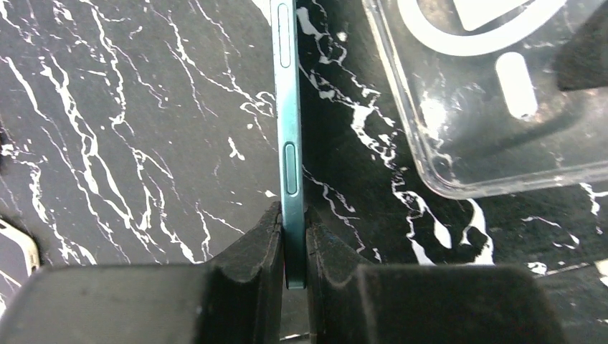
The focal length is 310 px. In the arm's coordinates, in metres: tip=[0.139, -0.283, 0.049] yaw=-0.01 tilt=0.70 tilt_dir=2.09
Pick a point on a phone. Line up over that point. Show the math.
Phone: pixel (294, 204)
Where the gripper would land: (316, 191)
Gap right in the image ≈ 0.012 m (measured parallel to the ground, though from here the point appears left of the landing spot)
Gap up in the image ≈ 0.016 m (measured parallel to the ground, though from here the point appears below the landing spot)
Image right, in the arm's axes = (cos(yaw), sin(yaw)) = (cos(-0.01), sin(-0.01)) = (1.000, -0.010)
Image up, in the arm's axes = (-sin(yaw), cos(yaw)) = (0.010, 1.000)
Move = gap right × image right + gap up × image up = 0.012 × (1.000, -0.010) + 0.016 × (0.010, 1.000) = (0.012, 0.016) m
Target = tip + move = (0.139, -0.283) + (0.012, 0.016) = (0.151, -0.267) m
Length of the move = √(0.012² + 0.016²) = 0.02000 m
Lined up to begin with (within 0.02 m)? 0.02000 ≥ 0.02, so no
